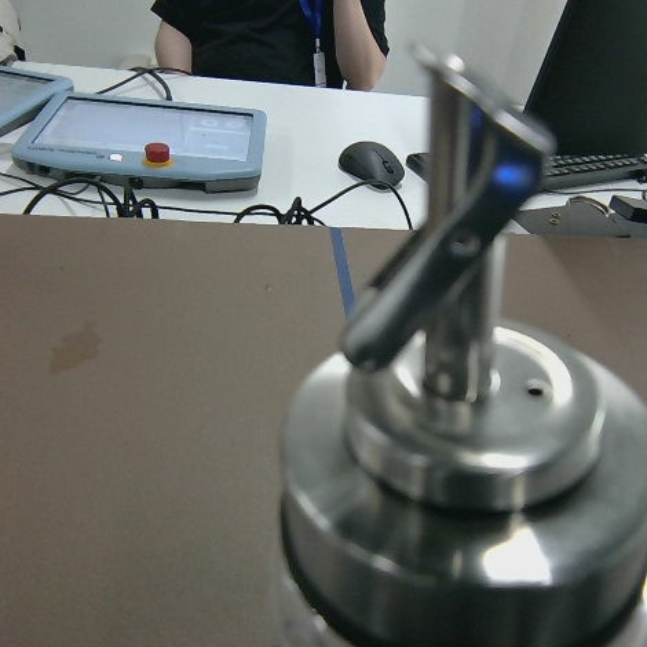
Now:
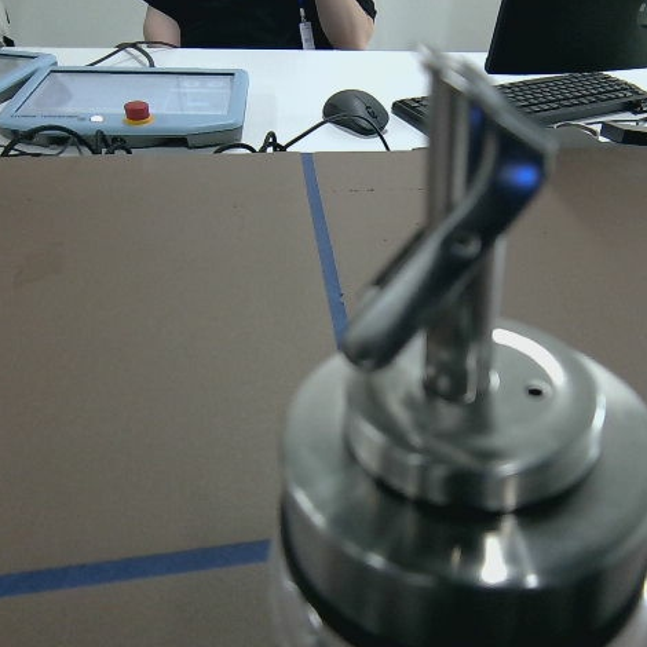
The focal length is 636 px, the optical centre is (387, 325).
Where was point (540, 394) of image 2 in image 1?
moved
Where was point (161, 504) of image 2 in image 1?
[209, 639]
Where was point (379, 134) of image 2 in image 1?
[393, 189]
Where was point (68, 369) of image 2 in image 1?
[109, 474]
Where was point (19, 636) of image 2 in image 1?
out of view
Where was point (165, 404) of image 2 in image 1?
[208, 519]
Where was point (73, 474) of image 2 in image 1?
[120, 600]
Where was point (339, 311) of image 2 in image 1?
hidden
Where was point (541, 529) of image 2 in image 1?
moved
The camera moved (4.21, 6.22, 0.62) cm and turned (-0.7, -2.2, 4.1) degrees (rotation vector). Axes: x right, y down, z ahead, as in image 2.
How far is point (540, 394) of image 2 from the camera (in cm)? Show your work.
In image 1: it moved, so can't triangulate
Depth by eye ≈ 15.7 cm
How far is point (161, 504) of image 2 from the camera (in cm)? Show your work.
In image 1: (209, 639)
Lens distortion: small
Corrected for the turn = (209, 639) rotated by (0.7, 2.2, -4.1) degrees = (258, 637)
Disparity in y = 637 - 504 = 133 px
Pixels from centre = 637 - 325 = 312 px
Depth = (focal length · move down - pixels from centre · move ahead) / disparity = (636 · 6.22 - 312 · 0.62) / 133 = (3955.92 - 193.44) / 133 = 3762.48 / 133 = 28.3 cm
